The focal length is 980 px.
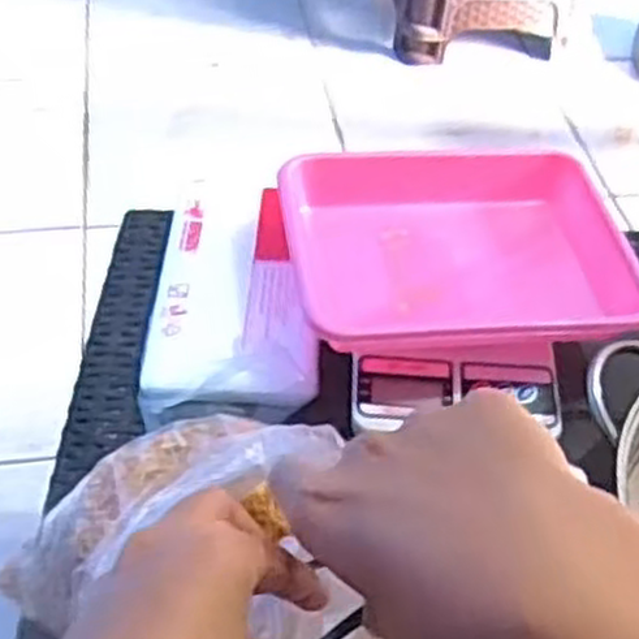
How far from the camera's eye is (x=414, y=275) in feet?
2.148

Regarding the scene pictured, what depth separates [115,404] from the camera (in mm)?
614

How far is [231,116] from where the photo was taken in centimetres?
171.4

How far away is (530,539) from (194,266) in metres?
0.465

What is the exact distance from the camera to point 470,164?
72.5cm

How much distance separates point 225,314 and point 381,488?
1.273 feet

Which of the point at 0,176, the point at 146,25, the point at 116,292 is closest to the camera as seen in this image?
the point at 116,292

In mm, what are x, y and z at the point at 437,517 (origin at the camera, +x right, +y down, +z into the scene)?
(30, 50, 250)

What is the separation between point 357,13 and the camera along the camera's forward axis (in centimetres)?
198.3

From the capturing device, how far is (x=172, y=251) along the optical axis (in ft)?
2.265

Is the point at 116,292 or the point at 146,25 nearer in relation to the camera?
the point at 116,292

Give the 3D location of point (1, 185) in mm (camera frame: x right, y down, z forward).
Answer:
(-469, -199, 1470)

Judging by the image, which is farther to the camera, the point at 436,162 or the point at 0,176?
the point at 0,176

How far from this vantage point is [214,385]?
58.5cm

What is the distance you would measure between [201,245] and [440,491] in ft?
1.509

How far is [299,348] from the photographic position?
0.636 meters

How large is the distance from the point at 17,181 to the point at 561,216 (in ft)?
3.291

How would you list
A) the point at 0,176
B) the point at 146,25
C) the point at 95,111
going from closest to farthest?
the point at 0,176 < the point at 95,111 < the point at 146,25

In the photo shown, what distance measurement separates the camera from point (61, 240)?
4.276ft

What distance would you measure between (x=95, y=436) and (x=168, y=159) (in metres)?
1.118

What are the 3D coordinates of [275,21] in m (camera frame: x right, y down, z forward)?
(-0.085, -0.582, 1.905)

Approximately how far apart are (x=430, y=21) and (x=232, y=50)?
1.198ft
